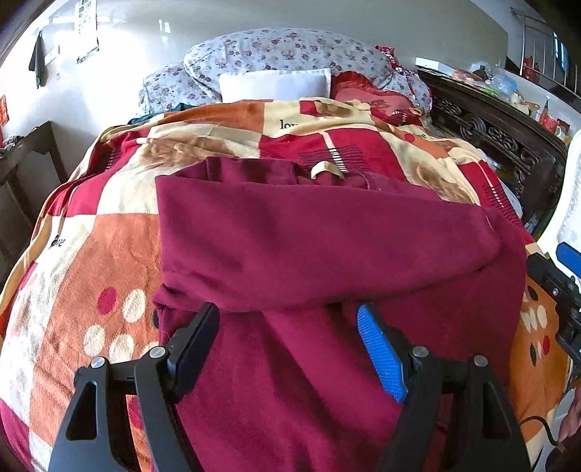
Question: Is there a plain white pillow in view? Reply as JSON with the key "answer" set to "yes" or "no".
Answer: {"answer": "yes"}

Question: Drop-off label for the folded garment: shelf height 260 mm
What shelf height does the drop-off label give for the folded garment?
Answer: The label gives a shelf height of 260 mm.

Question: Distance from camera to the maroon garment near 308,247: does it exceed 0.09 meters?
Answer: Yes

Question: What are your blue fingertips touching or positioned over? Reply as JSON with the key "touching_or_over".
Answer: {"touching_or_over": "maroon garment"}

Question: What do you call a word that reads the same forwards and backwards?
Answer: A palindrome

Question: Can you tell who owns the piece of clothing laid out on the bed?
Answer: No, I can't tell from the photo who owns it.

